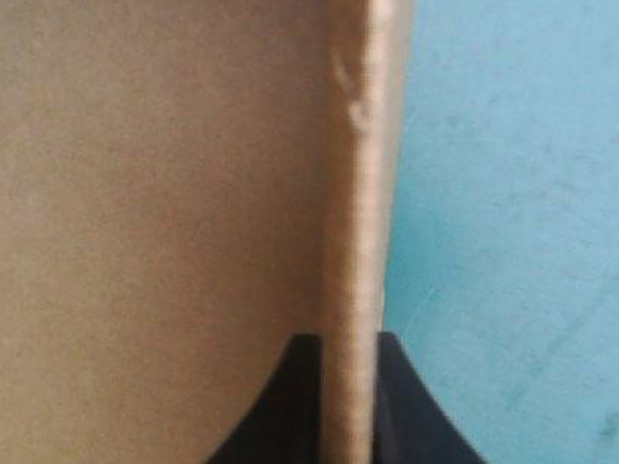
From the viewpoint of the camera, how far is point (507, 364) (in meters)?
0.229

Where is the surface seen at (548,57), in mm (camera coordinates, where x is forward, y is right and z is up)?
(212, 70, 51)

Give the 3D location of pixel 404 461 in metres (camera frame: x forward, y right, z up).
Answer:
(0.083, 0.011, -0.025)

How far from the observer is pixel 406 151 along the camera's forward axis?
0.219m

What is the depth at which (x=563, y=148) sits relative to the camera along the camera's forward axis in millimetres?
217

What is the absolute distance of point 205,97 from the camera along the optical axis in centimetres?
17.4

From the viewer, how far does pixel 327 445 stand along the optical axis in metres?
0.088

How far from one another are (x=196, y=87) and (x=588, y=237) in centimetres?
12.6

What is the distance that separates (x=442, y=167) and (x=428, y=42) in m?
0.037

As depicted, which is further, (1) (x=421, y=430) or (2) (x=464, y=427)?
(2) (x=464, y=427)

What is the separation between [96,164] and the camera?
18.1 cm

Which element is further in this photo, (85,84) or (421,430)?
(85,84)

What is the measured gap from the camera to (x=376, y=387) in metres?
0.099

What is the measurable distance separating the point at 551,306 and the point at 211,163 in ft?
0.380

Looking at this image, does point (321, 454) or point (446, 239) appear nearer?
point (321, 454)

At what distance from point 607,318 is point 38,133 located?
0.171 meters

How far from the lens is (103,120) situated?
0.179 m

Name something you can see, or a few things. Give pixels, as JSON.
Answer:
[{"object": "wall", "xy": [364, 124]}]
